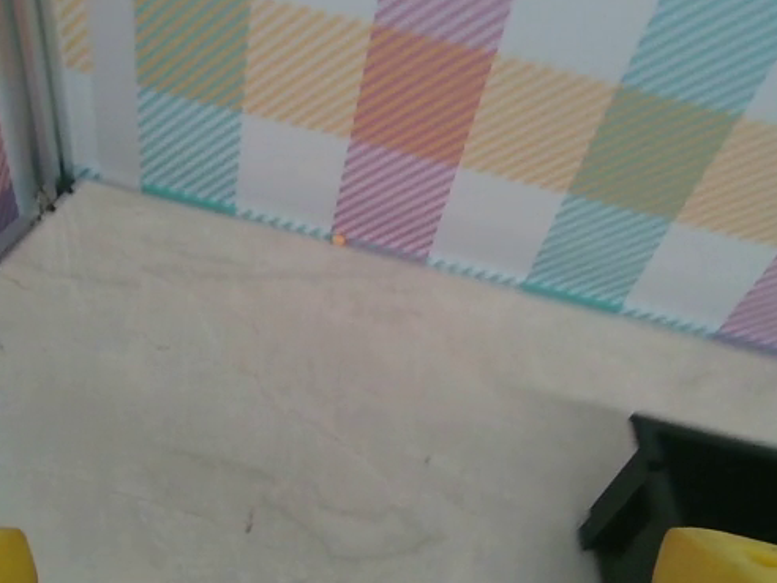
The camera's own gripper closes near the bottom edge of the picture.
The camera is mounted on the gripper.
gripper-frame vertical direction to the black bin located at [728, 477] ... down
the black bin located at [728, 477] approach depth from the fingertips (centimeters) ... 19
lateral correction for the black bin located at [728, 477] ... right
